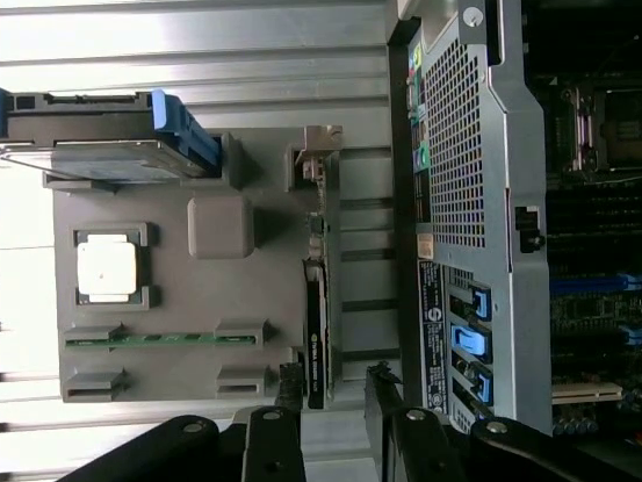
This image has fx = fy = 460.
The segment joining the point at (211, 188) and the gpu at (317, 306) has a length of 5.0 inches.
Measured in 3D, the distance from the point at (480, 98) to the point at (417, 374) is 8.5 inches.
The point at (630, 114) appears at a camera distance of 13.4 inches.
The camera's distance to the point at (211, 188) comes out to 13.3 inches.
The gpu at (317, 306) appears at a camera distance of 10.9 inches.
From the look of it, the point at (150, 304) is 13.3 inches from the camera.
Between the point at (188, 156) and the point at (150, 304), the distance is 5.7 inches.
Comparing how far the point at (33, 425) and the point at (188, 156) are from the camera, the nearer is the point at (188, 156).
